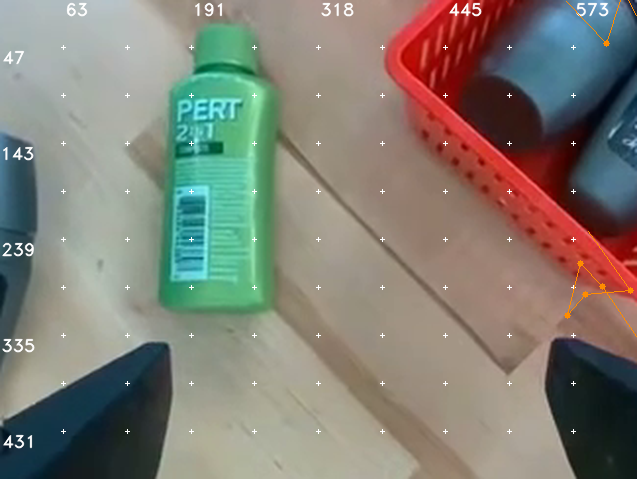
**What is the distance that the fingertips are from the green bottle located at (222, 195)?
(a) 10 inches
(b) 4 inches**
b

